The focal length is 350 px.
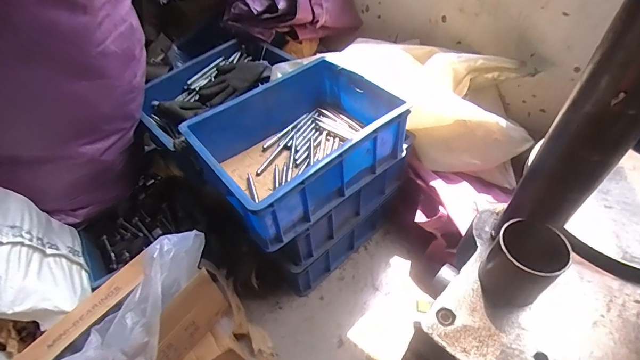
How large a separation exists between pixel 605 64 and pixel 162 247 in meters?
0.558

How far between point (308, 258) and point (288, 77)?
0.422m

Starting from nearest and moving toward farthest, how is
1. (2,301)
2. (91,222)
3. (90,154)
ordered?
(2,301), (90,154), (91,222)

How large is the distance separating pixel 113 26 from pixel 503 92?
933 mm

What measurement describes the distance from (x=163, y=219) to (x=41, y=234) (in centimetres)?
29.8

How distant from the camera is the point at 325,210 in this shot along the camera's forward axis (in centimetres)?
70.9

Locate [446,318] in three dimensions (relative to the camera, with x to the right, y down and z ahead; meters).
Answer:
(0.150, 0.164, 0.412)

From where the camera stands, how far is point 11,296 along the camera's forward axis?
23.14 inches

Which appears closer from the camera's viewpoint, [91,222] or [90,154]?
[90,154]

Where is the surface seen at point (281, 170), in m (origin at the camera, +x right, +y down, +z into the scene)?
(-0.085, -0.022, 0.778)

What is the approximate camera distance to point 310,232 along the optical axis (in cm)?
72.0

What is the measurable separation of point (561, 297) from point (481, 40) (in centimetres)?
75.3

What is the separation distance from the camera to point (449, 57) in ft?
2.687

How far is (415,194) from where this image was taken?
1002mm

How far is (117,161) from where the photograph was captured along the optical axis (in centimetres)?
87.1

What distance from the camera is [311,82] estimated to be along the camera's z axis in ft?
2.816

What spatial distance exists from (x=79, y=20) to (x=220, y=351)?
0.637 meters

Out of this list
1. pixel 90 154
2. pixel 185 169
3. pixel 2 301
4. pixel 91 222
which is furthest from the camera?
pixel 91 222

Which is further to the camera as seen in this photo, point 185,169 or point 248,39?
point 248,39

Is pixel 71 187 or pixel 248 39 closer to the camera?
pixel 71 187

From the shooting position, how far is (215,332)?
2.396 ft

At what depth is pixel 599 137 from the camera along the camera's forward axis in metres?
0.312

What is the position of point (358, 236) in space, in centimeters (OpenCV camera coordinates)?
(10.3, 15.0, 92.9)
